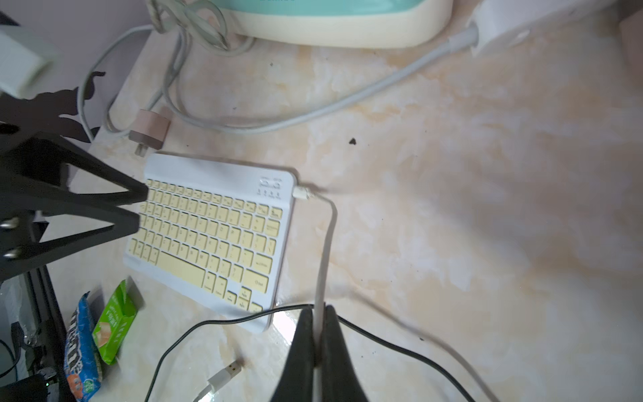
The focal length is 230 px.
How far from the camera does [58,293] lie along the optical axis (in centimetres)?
37.5

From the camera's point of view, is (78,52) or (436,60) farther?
(78,52)

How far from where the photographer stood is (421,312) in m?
0.171

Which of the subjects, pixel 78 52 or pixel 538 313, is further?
pixel 78 52

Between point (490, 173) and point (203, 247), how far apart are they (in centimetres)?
28.4

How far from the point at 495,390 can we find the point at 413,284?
7.4 cm

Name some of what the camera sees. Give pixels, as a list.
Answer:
- thin white cable (326, 244)

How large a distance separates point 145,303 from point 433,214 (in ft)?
1.131

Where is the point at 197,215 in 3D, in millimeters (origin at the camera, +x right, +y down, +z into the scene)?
(-141, 26, 273)

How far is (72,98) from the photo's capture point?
0.411 metres

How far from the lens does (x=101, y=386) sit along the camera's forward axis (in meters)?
0.293

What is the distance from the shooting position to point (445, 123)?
0.185m

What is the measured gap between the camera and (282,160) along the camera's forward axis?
0.241 meters

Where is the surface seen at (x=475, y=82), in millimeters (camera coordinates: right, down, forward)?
(130, -83, 181)

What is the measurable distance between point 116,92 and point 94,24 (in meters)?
0.107

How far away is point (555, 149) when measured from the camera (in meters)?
0.155

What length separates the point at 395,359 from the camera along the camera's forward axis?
0.567 feet

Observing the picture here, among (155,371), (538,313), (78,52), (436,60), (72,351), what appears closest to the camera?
(538,313)
